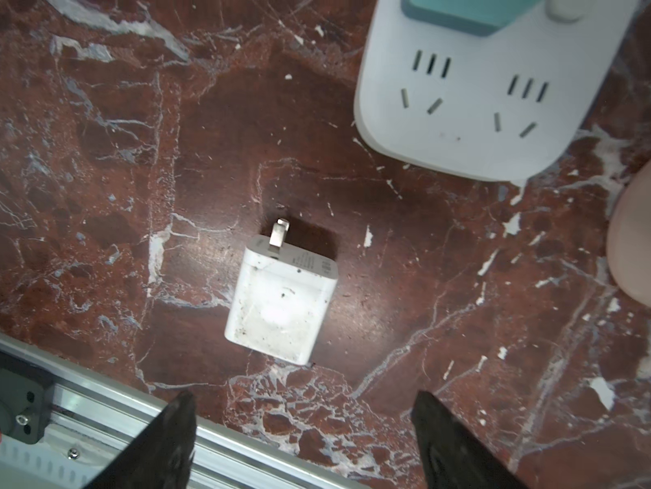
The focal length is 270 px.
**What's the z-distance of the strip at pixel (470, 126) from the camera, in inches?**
About 5.1 inches.

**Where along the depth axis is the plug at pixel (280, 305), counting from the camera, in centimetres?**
About 15.3 centimetres.

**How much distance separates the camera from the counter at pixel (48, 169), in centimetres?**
About 16.2 centimetres.

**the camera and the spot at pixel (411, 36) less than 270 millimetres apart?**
Yes.

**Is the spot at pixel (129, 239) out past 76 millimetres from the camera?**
Yes.

